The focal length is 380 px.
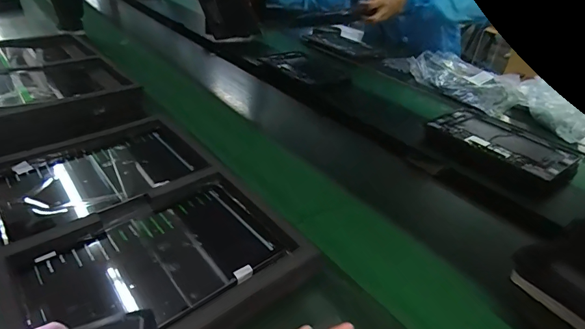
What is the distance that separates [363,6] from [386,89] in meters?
0.279

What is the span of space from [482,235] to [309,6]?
4.199 feet

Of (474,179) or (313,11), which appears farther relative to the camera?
(313,11)

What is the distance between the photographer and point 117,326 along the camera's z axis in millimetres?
219

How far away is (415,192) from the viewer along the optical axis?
73.8cm

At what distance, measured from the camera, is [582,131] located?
81.2cm

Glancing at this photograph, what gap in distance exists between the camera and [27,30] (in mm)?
1481

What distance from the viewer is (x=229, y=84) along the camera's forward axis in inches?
47.98

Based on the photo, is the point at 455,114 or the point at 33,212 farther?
the point at 455,114

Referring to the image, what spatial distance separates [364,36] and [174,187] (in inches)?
55.55

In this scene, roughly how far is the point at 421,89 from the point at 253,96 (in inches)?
20.20

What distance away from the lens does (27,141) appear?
66.0 centimetres

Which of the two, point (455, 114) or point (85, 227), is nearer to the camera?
point (85, 227)

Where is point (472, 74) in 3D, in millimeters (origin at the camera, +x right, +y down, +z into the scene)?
(511, -255, 1068)

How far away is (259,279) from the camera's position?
0.395 meters

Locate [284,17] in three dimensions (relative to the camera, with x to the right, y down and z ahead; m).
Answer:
(-0.035, -0.638, 1.642)

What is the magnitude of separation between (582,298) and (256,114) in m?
0.974

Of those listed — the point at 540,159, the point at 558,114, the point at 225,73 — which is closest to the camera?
the point at 540,159

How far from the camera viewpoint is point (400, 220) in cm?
74.2

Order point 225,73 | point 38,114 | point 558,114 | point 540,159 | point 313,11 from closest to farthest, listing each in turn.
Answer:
point 38,114 → point 540,159 → point 558,114 → point 225,73 → point 313,11

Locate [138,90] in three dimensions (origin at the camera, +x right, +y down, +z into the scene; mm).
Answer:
(-300, -145, 734)

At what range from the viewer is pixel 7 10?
1.475 metres

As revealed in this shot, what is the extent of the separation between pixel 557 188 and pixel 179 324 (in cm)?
69.4
